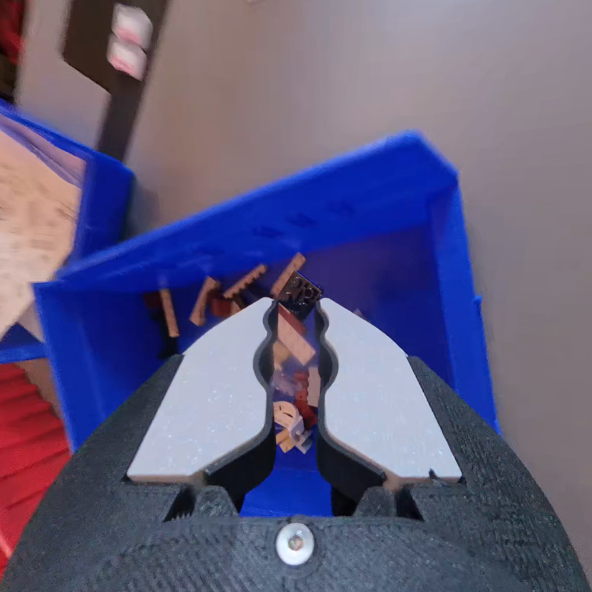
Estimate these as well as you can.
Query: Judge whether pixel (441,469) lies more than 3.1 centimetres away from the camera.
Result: yes
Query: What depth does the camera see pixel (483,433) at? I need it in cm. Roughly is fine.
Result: roughly 7 centimetres
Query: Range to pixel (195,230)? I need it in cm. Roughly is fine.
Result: roughly 18 centimetres
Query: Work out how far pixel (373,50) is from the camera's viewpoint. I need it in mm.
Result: roughly 224 millimetres
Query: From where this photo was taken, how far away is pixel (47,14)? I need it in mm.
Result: roughly 363 millimetres
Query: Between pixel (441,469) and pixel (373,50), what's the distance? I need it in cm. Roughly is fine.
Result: roughly 25 centimetres
